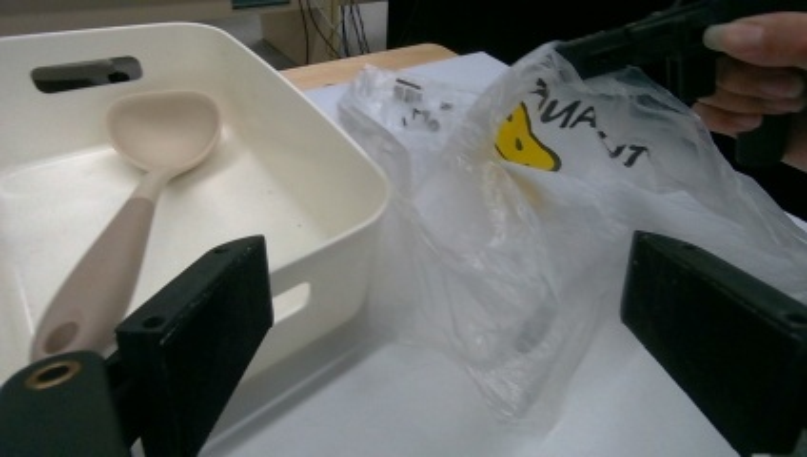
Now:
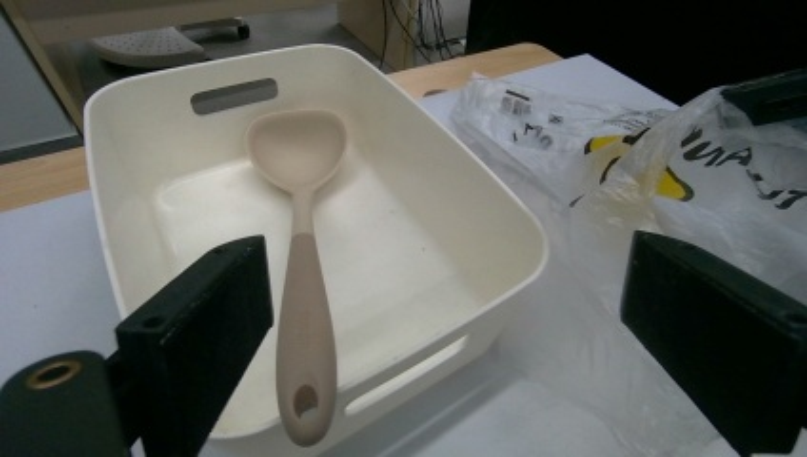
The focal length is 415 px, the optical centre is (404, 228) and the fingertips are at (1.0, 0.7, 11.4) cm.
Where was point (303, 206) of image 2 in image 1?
[152, 180]
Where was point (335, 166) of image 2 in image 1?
[207, 147]
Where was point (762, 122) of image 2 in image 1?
[590, 75]
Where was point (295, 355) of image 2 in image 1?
[72, 294]
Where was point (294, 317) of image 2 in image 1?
[87, 264]
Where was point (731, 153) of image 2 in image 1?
[580, 113]
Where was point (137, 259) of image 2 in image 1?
out of view
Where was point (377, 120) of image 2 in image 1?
[250, 99]
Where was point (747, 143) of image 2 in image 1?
[586, 100]
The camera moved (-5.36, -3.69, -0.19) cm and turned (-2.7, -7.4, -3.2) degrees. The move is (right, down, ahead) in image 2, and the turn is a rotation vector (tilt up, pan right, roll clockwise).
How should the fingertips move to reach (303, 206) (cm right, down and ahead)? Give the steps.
In image 1: (152, 180)
Lens distortion: small
With the camera's turn undone = (152, 180) rotated by (2.7, 7.4, 3.2) degrees = (222, 152)
Shift in x = 222 - 303 = -81 px
Pixels from centre = 222 - 404 = -182 px
Depth = (focal length · move right - pixels from centre · move ahead) / shift = (415 · (-5.36) - (-182) · (-0.19)) / (-81) = (-2224.4 - 34.58) / (-81) = -2258.98 / (-81) = 27.9 cm
Right of the camera = (x - centre x) · depth / focal length = (303 - 404) · 27.9 / 415 = -6.8 cm
Down from the camera = (y - centre y) · depth / focal length = (206 - 228) · 27.9 / 415 = -1.5 cm
Offset = (right, down, depth) - fingertips = (-6.8, -1.5, 27.9) - (1.0, 0.7, 11.4) = (-7.8, -2.2, 16.5) cm
Between the fingers? no
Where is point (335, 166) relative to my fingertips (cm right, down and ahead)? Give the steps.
In image 1: (207, 147)
Lens distortion: small
With the camera's turn undone = (207, 147) rotated by (2.7, 7.4, 3.2) degrees = (273, 122)
Shift in x = 273 - 335 = -62 px
Pixels from centre = 273 - 404 = -131 px
Depth = (focal length · move right - pixels from centre · move ahead) / shift = (415 · (-5.36) - (-131) · (-0.19)) / (-62) = (-2224.4 - 24.89) / (-62) = -2249.29 / (-62) = 36.3 cm
Right of the camera = (x - centre x) · depth / focal length = (335 - 404) · 36.3 / 415 = -6.0 cm
Down from the camera = (y - centre y) · depth / focal length = (166 - 228) · 36.3 / 415 = -5.4 cm
Offset = (right, down, depth) - fingertips = (-6.0, -5.4, 36.3) - (1.0, 0.7, 11.4) = (-7.0, -6.1, 24.9) cm
Between the fingers? no
